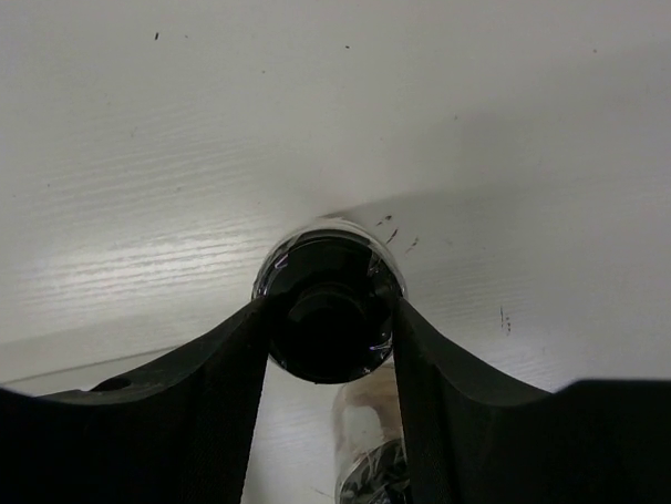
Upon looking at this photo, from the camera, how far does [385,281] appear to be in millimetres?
153

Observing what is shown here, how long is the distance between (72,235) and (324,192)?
15.3 centimetres

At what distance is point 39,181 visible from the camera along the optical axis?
0.258 meters

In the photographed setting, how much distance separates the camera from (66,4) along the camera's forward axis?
0.249 meters

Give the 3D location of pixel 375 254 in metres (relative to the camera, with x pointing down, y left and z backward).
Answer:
(0.001, -0.015, -0.156)

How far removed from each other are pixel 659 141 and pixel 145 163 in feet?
1.021

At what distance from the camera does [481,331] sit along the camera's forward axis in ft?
0.882

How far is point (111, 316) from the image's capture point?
0.873 ft

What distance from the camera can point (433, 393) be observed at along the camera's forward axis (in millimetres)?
74

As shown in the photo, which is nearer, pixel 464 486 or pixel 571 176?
pixel 464 486

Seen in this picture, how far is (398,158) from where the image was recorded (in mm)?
259

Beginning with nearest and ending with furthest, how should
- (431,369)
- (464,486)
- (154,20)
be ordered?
1. (464,486)
2. (431,369)
3. (154,20)

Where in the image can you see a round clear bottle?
(332, 321)

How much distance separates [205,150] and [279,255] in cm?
13.0

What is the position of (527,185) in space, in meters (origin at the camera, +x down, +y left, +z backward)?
(-0.040, -0.117, -0.260)

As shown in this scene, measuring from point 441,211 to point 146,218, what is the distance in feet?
0.579

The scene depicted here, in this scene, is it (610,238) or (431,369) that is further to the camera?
(610,238)

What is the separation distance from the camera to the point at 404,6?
25.0 centimetres
